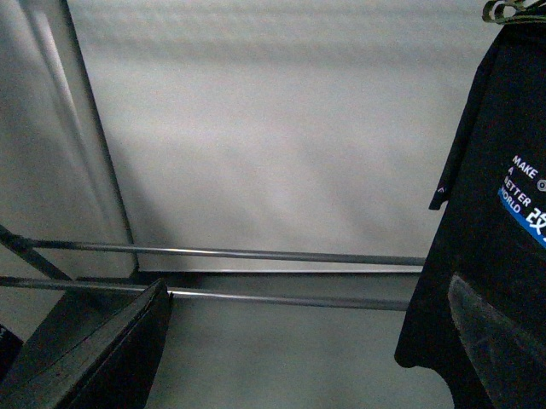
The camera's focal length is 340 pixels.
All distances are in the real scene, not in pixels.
The point at [497, 137] to the point at [526, 32], how far? Answer: about 14.2 cm
At which pixel can you see the T-shirt, and how far away, in cm? Answer: [486, 255], 57.0 cm
Measured from the camera, is the point at [463, 289] farther than the point at [114, 213]? Return a boolean. Answer: false
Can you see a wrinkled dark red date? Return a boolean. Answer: false
